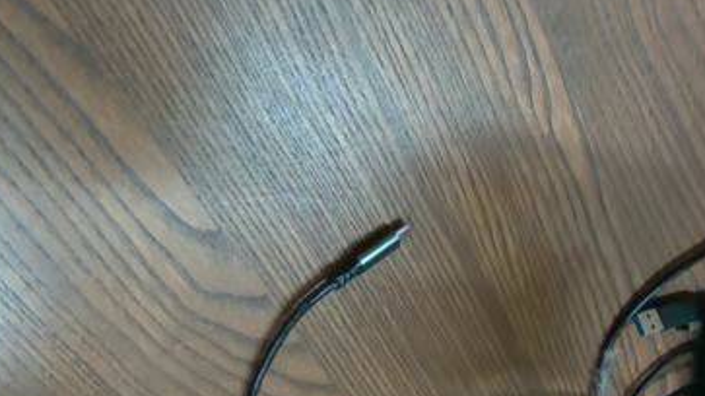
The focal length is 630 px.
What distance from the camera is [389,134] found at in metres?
0.27

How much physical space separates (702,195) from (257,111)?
0.24 metres

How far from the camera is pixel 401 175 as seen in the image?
279 mm

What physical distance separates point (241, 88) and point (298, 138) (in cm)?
3.1

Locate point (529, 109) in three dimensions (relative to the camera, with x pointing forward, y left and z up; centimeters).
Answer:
(29.0, -7.7, 3.8)

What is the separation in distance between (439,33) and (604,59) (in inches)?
3.24

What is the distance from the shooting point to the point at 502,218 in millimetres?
303

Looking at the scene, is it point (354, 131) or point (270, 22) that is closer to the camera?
point (270, 22)

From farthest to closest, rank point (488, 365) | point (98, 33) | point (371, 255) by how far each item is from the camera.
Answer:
point (488, 365) → point (371, 255) → point (98, 33)

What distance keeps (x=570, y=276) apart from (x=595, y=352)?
54 millimetres

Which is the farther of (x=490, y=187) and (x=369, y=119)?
(x=490, y=187)

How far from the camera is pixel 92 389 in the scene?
0.26 m

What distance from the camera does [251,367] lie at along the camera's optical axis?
0.28 metres

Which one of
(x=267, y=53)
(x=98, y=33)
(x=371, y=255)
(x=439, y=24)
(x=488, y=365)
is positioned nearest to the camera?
(x=98, y=33)

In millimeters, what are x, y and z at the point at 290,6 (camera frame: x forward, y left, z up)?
(241, 24, 72)

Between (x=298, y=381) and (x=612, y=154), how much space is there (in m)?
0.18

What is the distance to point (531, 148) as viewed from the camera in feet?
0.97

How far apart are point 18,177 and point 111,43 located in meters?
0.06

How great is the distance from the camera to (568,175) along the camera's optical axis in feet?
1.01

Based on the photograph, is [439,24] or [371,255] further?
[371,255]

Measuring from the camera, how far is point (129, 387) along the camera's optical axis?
10.46 inches

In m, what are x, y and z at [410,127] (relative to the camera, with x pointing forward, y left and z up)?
(0.273, -0.024, 0.030)

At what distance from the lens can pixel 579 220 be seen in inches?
12.56
